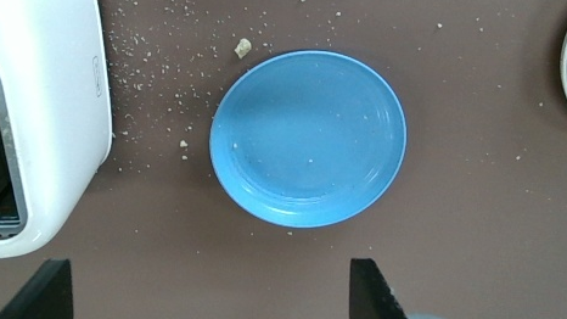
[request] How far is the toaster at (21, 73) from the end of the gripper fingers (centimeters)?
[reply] Around 20.8 cm.
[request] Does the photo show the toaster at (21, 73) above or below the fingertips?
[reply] Above.
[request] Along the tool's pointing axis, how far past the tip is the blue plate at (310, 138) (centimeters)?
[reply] Around 32.7 cm.
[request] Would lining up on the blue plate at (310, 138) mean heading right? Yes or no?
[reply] Yes.
